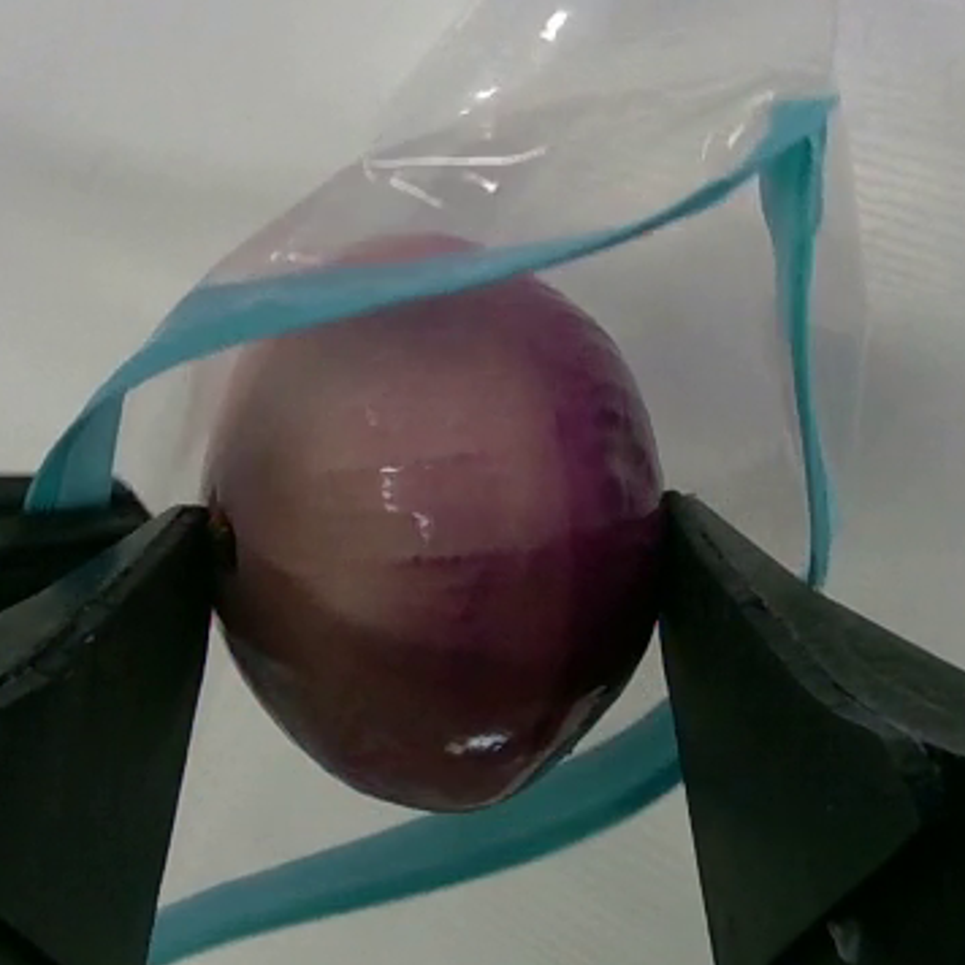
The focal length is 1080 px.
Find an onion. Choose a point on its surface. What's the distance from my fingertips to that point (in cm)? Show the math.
Where the fingertips would meet: at (436, 528), depth ≈ 14.9 cm
Onion: at (435, 475), depth ≈ 11.8 cm
Ahead = object depth − fingertip depth = 11.8 − 14.9 = -3.1 cm
Right of the fingertips ≈ 0.1 cm
Down from the fingertips ≈ -1.0 cm
Total distance = √(ahead² + right² + down²) = √((-3.1)² + 0.1² + (-1.0)²) = 3.3 cm
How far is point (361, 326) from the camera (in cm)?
12.8
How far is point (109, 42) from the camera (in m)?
0.344
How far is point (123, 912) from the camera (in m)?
0.107
